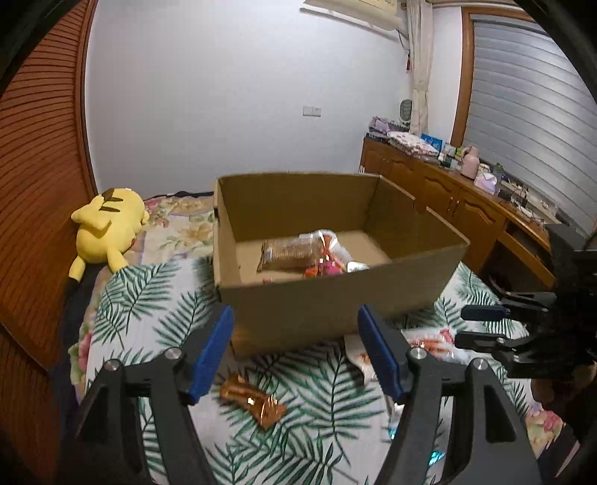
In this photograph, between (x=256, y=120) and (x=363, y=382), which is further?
(x=256, y=120)

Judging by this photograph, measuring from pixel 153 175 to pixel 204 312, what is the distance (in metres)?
1.867

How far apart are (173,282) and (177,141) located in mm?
1711

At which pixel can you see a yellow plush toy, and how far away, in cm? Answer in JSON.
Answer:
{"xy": [106, 228], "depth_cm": 58.8}

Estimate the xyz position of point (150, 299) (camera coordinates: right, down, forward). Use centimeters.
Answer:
(-21.2, 7.4, 27.8)

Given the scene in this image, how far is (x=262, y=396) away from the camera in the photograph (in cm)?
18.2

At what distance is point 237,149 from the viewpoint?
177.0 centimetres

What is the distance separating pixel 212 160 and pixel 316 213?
166.5 cm

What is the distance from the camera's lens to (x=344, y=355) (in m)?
0.246

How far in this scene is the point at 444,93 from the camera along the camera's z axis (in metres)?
1.360

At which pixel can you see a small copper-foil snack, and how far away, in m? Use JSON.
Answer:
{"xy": [254, 401], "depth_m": 0.179}

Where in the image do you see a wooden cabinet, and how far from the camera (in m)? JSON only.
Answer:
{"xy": [466, 216], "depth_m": 1.183}

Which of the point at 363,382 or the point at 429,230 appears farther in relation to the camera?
the point at 429,230

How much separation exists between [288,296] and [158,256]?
748 millimetres

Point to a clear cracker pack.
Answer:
[291,254]

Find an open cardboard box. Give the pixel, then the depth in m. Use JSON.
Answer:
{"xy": [328, 306], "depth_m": 0.205}

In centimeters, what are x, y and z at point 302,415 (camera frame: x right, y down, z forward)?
(0.6, 16.7, 18.5)

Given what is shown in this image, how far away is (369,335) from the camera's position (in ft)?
0.324

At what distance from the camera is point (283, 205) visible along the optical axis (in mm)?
392

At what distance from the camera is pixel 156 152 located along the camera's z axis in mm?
1509

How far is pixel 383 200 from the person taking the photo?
1.356ft

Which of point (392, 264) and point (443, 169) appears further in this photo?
point (443, 169)
